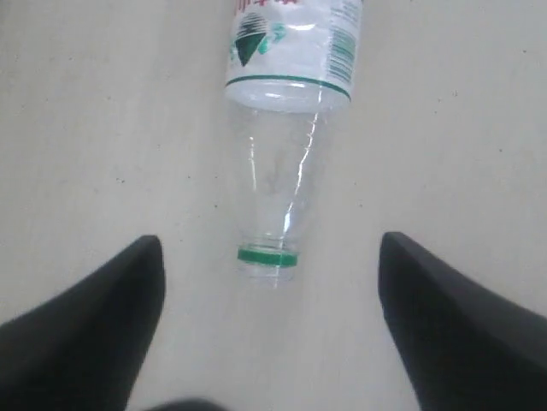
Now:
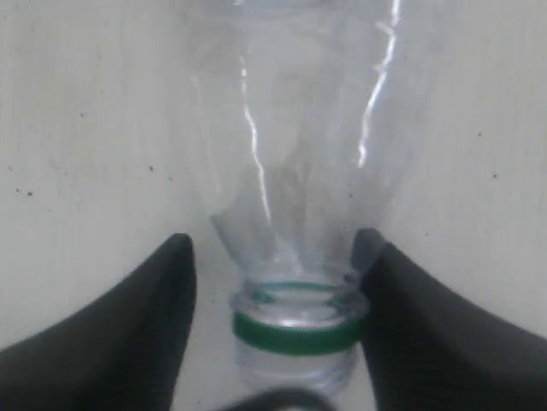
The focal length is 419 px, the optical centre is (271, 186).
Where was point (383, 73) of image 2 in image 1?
[310, 154]
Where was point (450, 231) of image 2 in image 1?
[334, 236]
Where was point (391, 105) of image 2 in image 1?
[312, 170]
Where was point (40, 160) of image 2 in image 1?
[134, 171]
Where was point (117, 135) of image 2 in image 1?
[175, 165]
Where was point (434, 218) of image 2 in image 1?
[327, 229]
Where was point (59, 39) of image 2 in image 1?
[156, 115]
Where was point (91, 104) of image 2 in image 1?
[165, 148]
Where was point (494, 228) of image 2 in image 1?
[355, 238]
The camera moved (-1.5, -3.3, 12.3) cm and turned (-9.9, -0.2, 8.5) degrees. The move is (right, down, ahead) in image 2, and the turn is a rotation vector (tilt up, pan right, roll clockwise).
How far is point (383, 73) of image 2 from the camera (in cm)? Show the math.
In image 1: (310, 154)
Lens distortion: small
Without the rotation = (310, 154) rotated by (9.9, 0.2, -8.5) degrees = (302, 74)
Parallax in x = 302 - 383 = -81 px
Pixels from centre = 302 - 271 = 31 px
Depth = (focal length × move right - pixels from centre × move ahead) / parallax = (419 × (-1.5) - 31 × 12.3) / (-81) = (-628.5 - 381.3) / (-81) = -1009.8 / (-81) = 12.5 cm
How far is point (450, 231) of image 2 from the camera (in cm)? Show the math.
In image 1: (334, 236)
Lens distortion: small
Without the rotation = (334, 236) rotated by (9.9, 0.2, -8.5) degrees = (337, 154)
Parallax in x = 337 - 450 = -113 px
Pixels from centre = 337 - 271 = 66 px
Depth = (focal length × move right - pixels from centre × move ahead) / parallax = (419 × (-1.5) - 66 × 12.3) / (-113) = (-628.5 - 811.8) / (-113) = -1440.3 / (-113) = 12.7 cm
